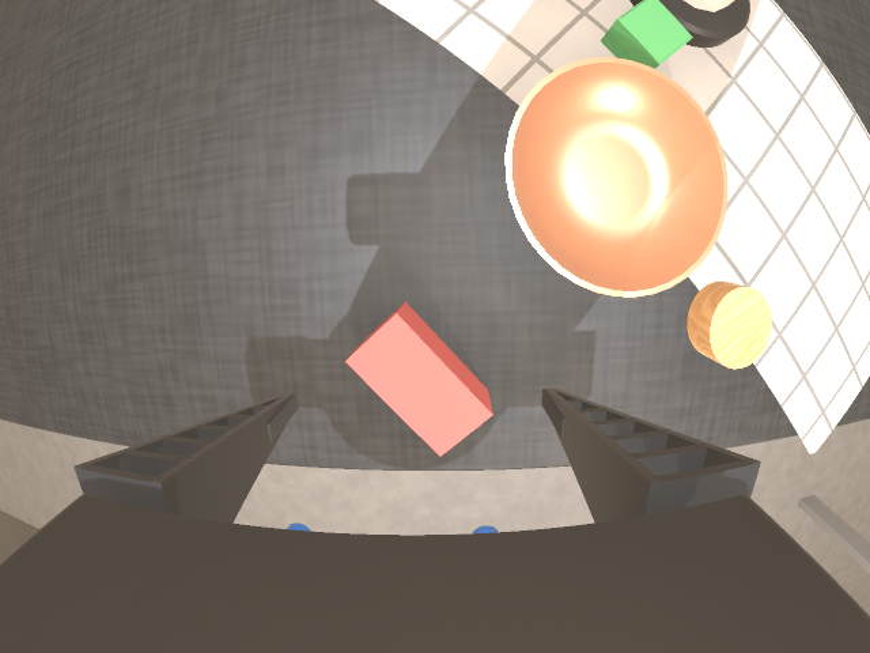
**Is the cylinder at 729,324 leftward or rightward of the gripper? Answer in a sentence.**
From the hand's current position, the cylinder at 729,324 is to the right.

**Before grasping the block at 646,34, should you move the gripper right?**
Yes.

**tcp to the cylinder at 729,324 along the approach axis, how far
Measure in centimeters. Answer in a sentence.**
To be level with the cylinder at 729,324, the gripper must still advance 4.1cm.

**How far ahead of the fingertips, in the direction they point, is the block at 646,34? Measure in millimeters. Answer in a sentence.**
Along the gripper's pointing direction, the block at 646,34 lies ahead of the fingertips by 37mm.

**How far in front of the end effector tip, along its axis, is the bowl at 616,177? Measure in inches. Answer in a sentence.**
In the pointing direction, the distance still to close between the jaws and the bowl at 616,177 is 2.6in.

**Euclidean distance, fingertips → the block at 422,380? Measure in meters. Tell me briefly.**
Straight-line range from the fingertips to the block at 422,380: 0.039m.

